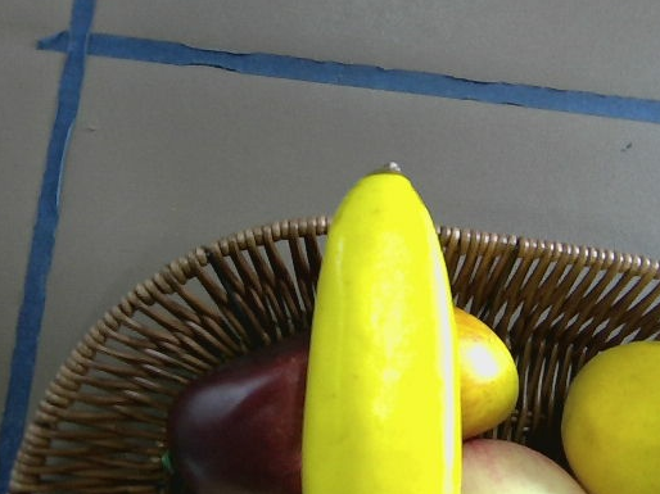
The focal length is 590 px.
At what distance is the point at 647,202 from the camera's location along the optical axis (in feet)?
0.849

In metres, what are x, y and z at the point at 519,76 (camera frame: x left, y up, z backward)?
(-0.083, 0.075, -0.262)

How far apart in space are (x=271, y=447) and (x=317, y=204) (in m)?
0.109

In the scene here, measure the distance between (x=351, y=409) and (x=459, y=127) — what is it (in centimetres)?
17.0

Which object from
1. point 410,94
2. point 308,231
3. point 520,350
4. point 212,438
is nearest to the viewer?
point 212,438

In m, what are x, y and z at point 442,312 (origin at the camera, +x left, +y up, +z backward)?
(-0.025, -0.015, -0.132)

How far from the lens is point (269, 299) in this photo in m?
0.227

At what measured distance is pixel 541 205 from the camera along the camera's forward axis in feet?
0.844

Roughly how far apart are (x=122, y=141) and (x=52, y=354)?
9.5cm

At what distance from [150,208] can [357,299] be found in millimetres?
150

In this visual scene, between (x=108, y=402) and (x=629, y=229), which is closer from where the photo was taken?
(x=108, y=402)

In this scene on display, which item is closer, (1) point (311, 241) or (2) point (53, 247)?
(1) point (311, 241)

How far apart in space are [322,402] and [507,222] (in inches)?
6.19

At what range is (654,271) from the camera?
209 mm

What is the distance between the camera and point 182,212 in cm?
25.3

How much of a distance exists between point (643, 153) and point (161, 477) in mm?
245

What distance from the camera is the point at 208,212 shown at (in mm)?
253

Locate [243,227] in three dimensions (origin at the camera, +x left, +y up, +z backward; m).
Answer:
(0.037, 0.008, -0.253)

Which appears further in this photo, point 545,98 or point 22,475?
point 545,98

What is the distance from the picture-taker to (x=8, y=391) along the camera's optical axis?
0.801 feet

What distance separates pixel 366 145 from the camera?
0.258 meters

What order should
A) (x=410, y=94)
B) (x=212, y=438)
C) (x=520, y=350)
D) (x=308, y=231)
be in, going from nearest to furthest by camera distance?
(x=212, y=438) < (x=308, y=231) < (x=520, y=350) < (x=410, y=94)

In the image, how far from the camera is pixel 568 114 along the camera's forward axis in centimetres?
26.1
